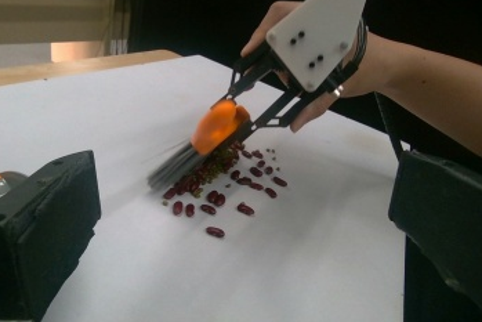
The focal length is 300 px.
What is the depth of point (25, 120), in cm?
33.2
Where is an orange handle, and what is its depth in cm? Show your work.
Position in the image: (220, 123)
Edges: (195, 147), (237, 105)
Size in pixels = √((237 − 195)² + (147 − 105)²) = 59 px
True size ≈ 5.4 cm
Distance from the camera = focal length × true size / size in pixels = 300 × 5.4 / 59 = 27.5 cm
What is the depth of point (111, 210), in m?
0.255
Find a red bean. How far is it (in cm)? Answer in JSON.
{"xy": [213, 231], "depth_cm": 25.9}
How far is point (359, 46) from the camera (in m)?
0.253
